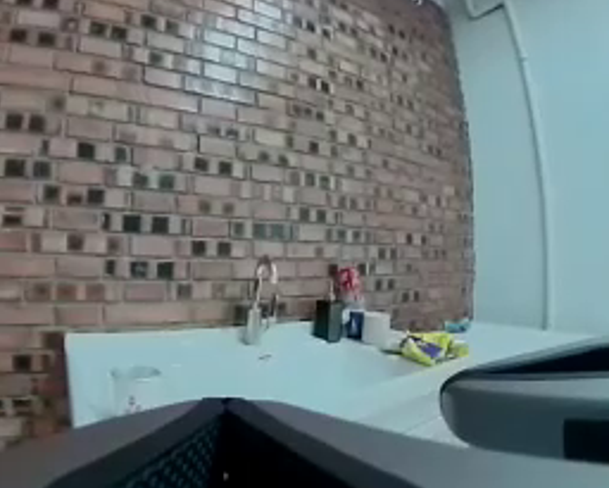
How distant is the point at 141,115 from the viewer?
874 millimetres

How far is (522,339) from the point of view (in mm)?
1354

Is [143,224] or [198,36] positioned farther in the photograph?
[198,36]

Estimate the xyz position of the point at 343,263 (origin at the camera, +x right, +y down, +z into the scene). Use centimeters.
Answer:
(14.3, 6.9, 131.9)

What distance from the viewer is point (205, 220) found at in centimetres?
99.1

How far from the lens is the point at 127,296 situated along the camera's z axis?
0.85 meters

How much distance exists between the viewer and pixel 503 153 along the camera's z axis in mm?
1831

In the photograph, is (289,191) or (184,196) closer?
(184,196)

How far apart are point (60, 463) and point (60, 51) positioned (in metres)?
1.05

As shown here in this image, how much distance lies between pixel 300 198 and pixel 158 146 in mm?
503

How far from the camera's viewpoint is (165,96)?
91.6 centimetres

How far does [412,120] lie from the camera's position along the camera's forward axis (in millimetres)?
1631

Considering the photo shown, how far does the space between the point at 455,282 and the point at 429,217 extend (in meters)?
0.38

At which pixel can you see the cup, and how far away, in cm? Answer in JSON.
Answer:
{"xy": [134, 386], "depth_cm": 45.4}

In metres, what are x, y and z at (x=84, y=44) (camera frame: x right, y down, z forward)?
(-0.579, -0.554, 0.769)

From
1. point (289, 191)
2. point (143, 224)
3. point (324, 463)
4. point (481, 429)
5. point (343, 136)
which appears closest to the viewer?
point (324, 463)

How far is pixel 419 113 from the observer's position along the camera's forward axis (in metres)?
1.68

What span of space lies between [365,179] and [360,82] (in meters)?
0.41
